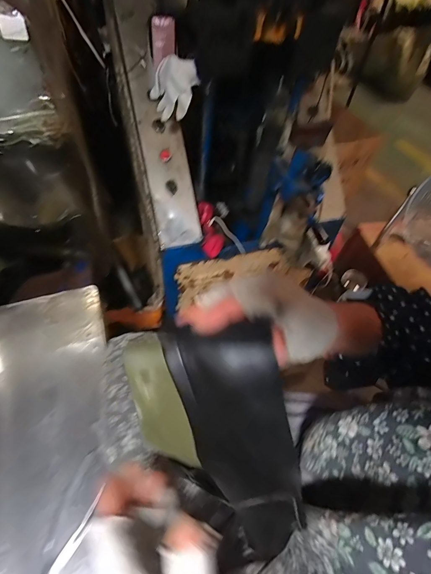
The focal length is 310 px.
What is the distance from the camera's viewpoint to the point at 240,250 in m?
1.00

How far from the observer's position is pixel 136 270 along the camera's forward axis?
1.29 metres

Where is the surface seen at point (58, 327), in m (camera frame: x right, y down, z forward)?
(-0.296, 0.077, 0.580)

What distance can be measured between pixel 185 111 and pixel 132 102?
0.21 meters

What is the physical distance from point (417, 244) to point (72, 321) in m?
1.76

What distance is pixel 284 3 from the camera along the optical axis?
65.8 centimetres

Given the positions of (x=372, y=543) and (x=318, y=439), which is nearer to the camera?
(x=372, y=543)

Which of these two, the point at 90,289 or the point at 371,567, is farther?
the point at 90,289

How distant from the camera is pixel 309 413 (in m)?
0.43

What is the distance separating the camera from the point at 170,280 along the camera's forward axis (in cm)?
103.0

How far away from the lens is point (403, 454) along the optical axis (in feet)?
0.81

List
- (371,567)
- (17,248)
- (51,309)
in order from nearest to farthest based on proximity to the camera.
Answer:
(371,567) → (51,309) → (17,248)

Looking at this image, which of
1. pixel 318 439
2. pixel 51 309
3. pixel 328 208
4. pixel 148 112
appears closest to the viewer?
pixel 318 439

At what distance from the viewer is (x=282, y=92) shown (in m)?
0.73

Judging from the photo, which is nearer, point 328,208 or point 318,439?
point 318,439

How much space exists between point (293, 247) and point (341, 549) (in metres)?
0.94

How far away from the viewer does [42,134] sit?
515 mm

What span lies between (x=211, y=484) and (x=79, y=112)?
143.8 cm

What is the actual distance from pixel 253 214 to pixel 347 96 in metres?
1.25

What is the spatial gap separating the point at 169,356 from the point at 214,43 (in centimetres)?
84.6

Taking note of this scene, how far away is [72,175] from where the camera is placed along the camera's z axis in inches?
24.83

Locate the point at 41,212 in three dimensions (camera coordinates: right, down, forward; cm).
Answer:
(-37.8, -16.3, 67.0)

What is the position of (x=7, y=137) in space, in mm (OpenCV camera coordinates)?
(-336, -243, 498)
